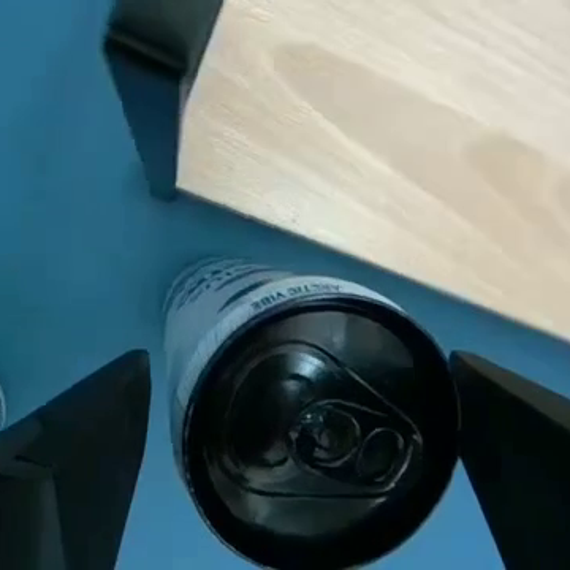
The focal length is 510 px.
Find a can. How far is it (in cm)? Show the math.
Pixel: (317, 406)
Endpoints: (171, 413), (458, 413)
Apparent size = 458 − 171 = 287 px
Physical size ≈ 5.4 cm
Distance = focal length × physical size / apparent size = 510 × 5.4 / 287 = 9.6 cm
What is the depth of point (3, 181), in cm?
21.5
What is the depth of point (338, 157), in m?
0.199
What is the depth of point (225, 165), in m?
0.190
